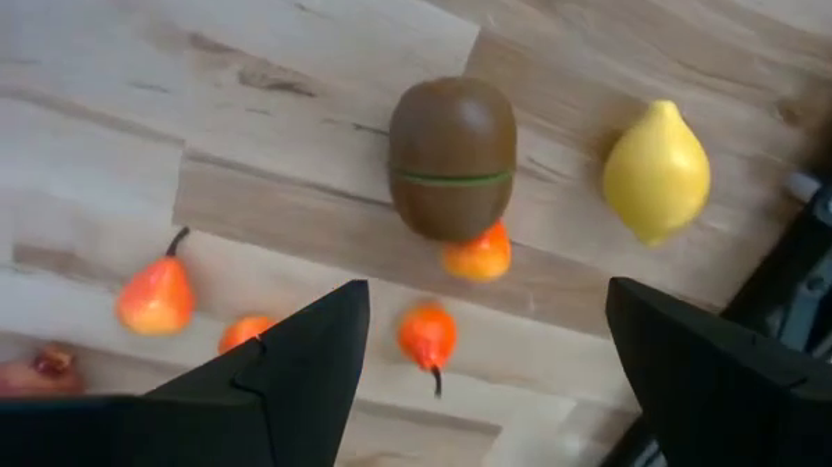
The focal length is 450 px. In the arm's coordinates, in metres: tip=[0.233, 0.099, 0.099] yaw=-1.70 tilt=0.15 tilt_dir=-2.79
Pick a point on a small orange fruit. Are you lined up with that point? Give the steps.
Small orange fruit: at (477, 256)
Where the gripper would land: (469, 178)
Offset right in the image: about 0.006 m
Offset up in the image: about -0.044 m
Image right, in the arm's axes = (cos(yaw), sin(yaw)) = (cos(-1.70), sin(-1.70)) = (-0.129, -0.992)
Image up, in the arm's axes = (-sin(yaw), cos(yaw)) = (0.992, -0.129)
Move = offset right * image right + offset up * image up = 0.006 * (-0.129, -0.992) + (-0.044) * (0.992, -0.129) = (-0.044, 0.000) m
New position = tip + move = (0.233, 0.099) + (-0.044, 0.000) = (0.189, 0.099) m
Distance to move = sqrt((-0.044)^2 + 0.000^2) = 0.044 m
Lined up (within 0.02 m)? 0.044 >= 0.02, so no
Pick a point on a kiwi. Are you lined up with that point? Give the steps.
Kiwi: at (454, 157)
Where the gripper would land: (469, 178)
Offset right in the image: about -0.006 m
Offset up in the image: about 0.008 m
Image right, in the arm's axes = (cos(yaw), sin(yaw)) = (cos(-1.70), sin(-1.70)) = (-0.129, -0.992)
Image up, in the arm's axes = (-sin(yaw), cos(yaw)) = (0.992, -0.129)
Move = offset right * image right + offset up * image up = -0.006 * (-0.129, -0.992) + 0.008 * (0.992, -0.129) = (0.009, 0.005) m
New position = tip + move = (0.233, 0.099) + (0.009, 0.005) = (0.242, 0.104) m
Distance to move = sqrt(0.009^2 + 0.005^2) = 0.010 m
Lined up (within 0.02 m)? 0.010 < 0.02, so yes
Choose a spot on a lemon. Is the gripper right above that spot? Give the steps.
Lemon: at (657, 171)
Where the gripper would land: (469, 178)
Offset right in the image: about 0.080 m
Offset up in the image: about -0.005 m
Image right, in the arm's axes = (cos(yaw), sin(yaw)) = (cos(-1.70), sin(-1.70)) = (-0.129, -0.992)
Image up, in the arm's axes = (-sin(yaw), cos(yaw)) = (0.992, -0.129)
Move = offset right * image right + offset up * image up = 0.080 * (-0.129, -0.992) + (-0.005) * (0.992, -0.129) = (-0.015, -0.079) m
New position = tip + move = (0.233, 0.099) + (-0.015, -0.079) = (0.218, 0.020) m
Distance to move = sqrt((-0.015)^2 + (-0.079)^2) = 0.080 m
Lined up (within 0.02 m)? 0.080 >= 0.02, so no
